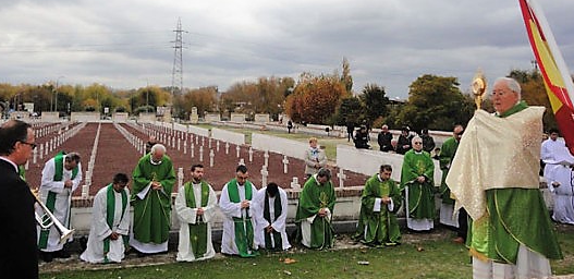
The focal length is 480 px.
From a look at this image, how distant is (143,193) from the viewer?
7.92 m

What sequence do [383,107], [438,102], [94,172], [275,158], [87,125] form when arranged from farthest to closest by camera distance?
[87,125] > [383,107] > [438,102] > [275,158] > [94,172]

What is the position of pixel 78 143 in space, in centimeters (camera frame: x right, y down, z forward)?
(-1388, 26, 3113)

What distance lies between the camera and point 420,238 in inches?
371

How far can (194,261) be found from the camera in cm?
755

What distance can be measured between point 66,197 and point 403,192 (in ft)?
21.1

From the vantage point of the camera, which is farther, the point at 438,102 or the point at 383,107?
the point at 383,107

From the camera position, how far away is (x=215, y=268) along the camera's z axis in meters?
7.14

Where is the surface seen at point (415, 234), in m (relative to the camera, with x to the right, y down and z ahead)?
(2.53, 1.89, 9.69)

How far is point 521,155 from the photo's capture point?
14.2ft

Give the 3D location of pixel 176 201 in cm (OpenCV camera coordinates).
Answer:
(-184, 103, 790)

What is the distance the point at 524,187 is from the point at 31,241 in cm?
396

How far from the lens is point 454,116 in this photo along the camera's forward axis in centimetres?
3721

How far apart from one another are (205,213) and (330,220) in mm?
2326

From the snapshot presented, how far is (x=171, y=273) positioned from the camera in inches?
271

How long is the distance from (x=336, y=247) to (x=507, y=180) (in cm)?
453

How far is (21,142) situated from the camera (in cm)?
309

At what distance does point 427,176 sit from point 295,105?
5053cm

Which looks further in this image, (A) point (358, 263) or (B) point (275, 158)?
(B) point (275, 158)

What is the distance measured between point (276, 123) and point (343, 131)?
29.1 metres

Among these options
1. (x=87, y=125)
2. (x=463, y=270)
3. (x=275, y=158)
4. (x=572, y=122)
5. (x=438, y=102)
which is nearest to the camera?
(x=572, y=122)

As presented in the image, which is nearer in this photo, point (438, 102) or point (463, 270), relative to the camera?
point (463, 270)

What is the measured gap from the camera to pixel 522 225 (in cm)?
429
